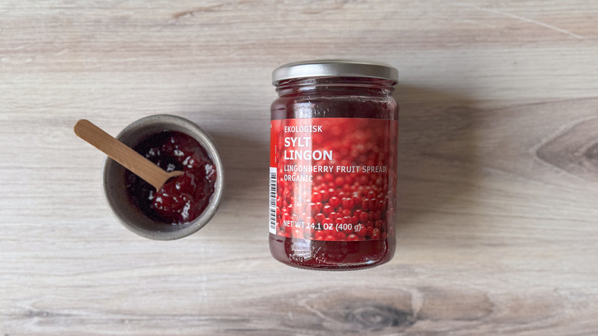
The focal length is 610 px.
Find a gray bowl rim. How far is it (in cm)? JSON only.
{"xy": [217, 189], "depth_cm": 36.1}
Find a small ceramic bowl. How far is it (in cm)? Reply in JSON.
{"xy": [119, 182], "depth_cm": 37.1}
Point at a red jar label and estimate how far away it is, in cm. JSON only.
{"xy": [333, 178], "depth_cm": 33.9}
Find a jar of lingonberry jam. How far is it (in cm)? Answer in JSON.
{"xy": [333, 165], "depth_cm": 33.9}
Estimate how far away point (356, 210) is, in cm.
34.1
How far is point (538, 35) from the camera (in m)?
0.394
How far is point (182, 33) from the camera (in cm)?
39.6
